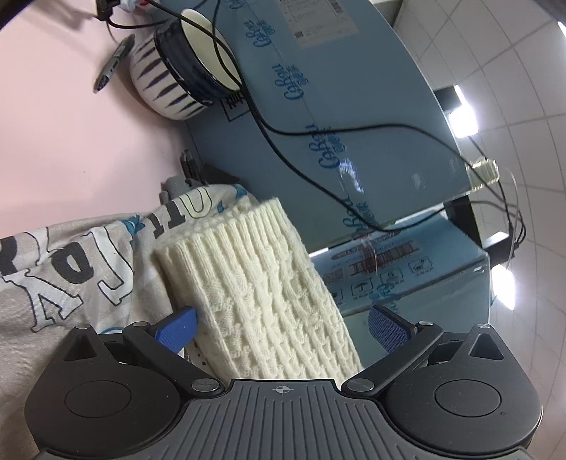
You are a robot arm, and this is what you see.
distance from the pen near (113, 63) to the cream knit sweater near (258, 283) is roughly 23.5 cm
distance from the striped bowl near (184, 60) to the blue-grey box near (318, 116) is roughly 14.6 cm
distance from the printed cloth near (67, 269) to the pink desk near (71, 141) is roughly 9.7 cm
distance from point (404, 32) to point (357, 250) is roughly 382.2 cm
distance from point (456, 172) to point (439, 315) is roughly 17.3 cm
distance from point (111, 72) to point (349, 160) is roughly 24.7 cm
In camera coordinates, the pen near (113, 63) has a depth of 15.8 cm.
